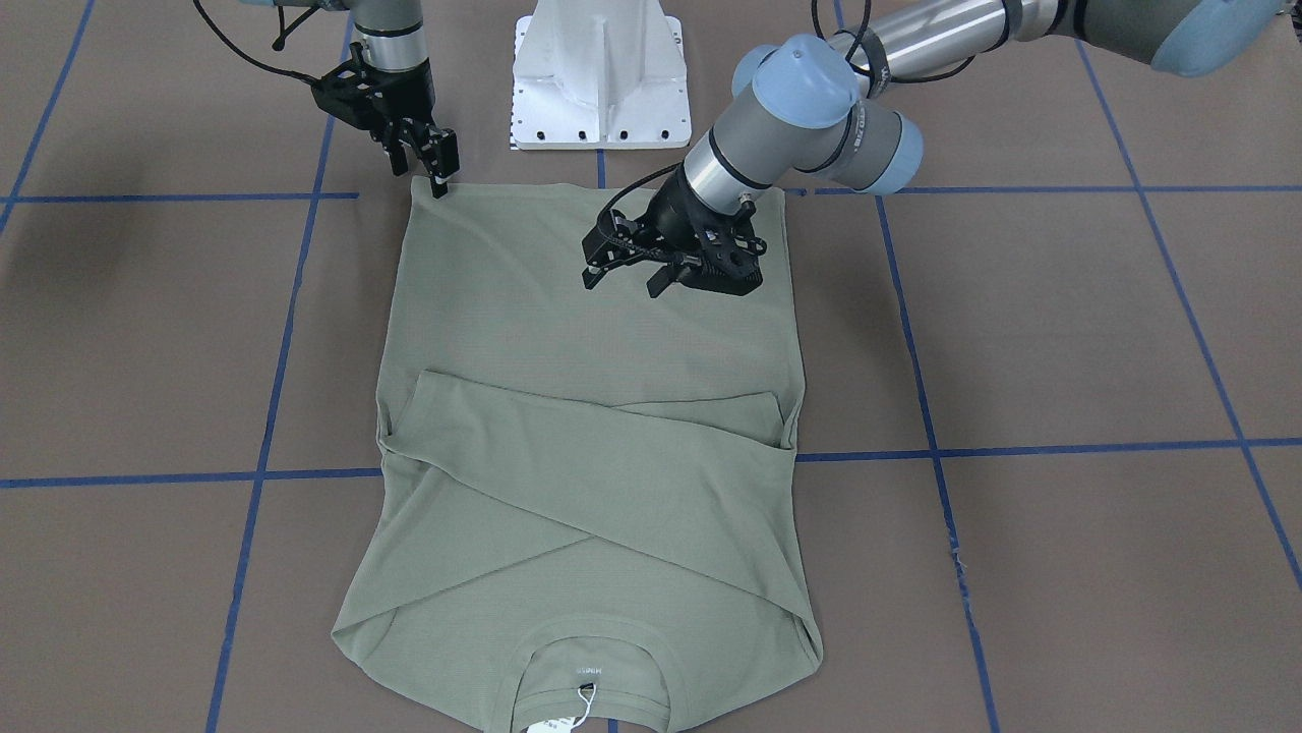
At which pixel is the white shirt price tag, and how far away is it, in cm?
(556, 724), 71.6 cm
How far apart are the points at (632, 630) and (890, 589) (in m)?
0.291
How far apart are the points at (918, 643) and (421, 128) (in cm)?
83.3
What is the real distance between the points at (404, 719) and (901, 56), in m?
0.848
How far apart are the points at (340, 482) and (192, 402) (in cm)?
21.4
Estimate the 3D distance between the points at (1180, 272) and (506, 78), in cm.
101.8
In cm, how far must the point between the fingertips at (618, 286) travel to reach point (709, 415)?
19.6
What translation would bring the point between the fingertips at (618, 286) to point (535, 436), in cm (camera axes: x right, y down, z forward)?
-10.1, 17.1, 4.9
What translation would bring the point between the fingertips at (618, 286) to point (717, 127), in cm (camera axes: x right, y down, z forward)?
9.4, -11.7, -17.3
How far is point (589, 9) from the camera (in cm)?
89.2
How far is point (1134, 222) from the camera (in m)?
1.020
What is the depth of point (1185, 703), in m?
0.753
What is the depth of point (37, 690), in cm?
70.9
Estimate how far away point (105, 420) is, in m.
0.828
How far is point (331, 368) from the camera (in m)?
0.875
